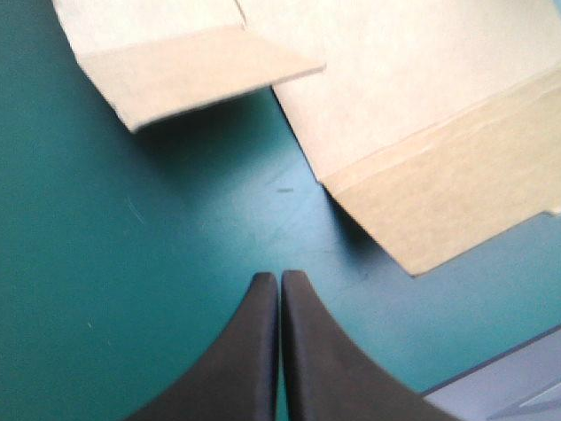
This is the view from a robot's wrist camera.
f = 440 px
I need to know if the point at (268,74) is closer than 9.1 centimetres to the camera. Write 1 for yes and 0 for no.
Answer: 0
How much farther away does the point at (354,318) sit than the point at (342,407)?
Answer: 18.3 centimetres
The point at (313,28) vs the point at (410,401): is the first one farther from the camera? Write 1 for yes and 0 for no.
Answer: 1
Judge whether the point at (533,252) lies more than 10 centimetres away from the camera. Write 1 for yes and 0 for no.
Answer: 1
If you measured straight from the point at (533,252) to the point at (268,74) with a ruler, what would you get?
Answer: 17.8 centimetres
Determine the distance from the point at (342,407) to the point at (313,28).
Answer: 24.1 centimetres
